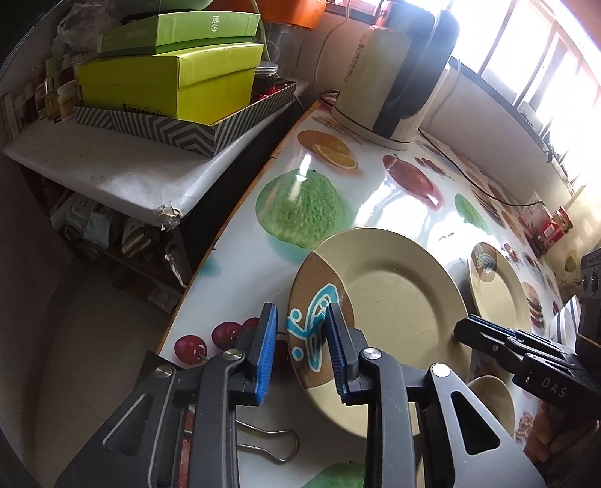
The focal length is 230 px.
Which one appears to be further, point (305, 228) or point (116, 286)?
point (116, 286)

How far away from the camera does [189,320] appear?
120 millimetres

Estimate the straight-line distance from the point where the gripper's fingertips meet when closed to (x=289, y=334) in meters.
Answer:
0.021

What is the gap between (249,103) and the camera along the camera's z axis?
28.1 centimetres

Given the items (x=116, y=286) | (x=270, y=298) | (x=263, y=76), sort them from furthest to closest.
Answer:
1. (x=116, y=286)
2. (x=263, y=76)
3. (x=270, y=298)

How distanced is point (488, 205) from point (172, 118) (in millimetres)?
528

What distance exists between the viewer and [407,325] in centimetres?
14.3

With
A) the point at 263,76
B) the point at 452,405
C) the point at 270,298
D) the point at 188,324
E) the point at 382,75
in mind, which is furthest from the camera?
the point at 263,76

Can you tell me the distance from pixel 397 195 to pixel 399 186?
0.020 m

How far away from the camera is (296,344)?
0.110m

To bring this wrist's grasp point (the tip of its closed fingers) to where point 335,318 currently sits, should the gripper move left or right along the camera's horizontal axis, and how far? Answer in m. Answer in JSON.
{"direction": "right", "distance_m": 0.018}

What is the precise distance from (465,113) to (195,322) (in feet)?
2.183

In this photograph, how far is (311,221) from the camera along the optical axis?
0.593ft

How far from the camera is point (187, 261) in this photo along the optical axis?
0.881ft

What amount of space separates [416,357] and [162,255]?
1.463 ft

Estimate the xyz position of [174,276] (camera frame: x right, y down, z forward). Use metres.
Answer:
(-0.238, 0.047, 0.395)

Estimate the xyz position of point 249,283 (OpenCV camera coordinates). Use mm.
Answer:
(-31, 20, 142)

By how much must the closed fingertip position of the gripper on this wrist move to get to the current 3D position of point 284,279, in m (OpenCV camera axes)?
(-0.009, -0.017, 0.018)

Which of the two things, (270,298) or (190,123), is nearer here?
(270,298)

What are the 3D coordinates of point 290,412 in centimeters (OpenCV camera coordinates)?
(-0.5, 8.9, 10.5)

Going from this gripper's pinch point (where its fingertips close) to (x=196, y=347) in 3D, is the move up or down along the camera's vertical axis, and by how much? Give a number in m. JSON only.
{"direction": "down", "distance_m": 0.019}

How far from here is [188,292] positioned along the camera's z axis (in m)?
0.129

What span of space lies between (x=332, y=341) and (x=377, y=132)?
302mm

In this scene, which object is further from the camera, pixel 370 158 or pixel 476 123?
pixel 476 123

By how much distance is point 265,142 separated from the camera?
27.6 cm

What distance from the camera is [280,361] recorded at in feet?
0.396

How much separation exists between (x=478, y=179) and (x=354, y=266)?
497 mm
